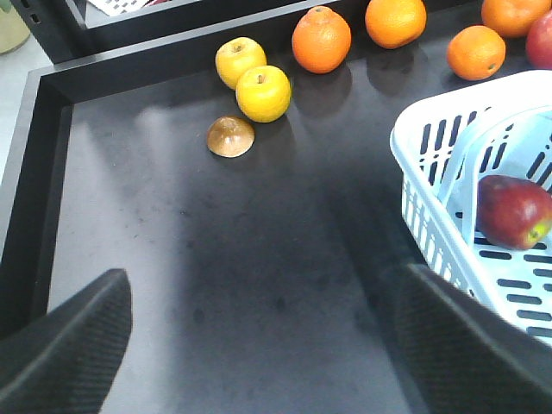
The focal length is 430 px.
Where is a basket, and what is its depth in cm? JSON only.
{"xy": [435, 150], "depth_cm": 46.8}
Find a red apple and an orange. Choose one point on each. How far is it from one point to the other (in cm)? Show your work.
Red apple: pixel (539, 36), depth ~ 57.7 cm
Orange: pixel (321, 39), depth ~ 64.1 cm
Difference across the image ~ 28.4 cm
Depth difference = 64.1 - 57.7 = 6.4 cm
Distance = sqrt(difference across the image**2 + depth difference**2) = sqrt(28.4**2 + 6.4**2) = 29.1 cm
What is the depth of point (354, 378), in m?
0.421
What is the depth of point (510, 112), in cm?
28.4
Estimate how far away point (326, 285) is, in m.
0.481
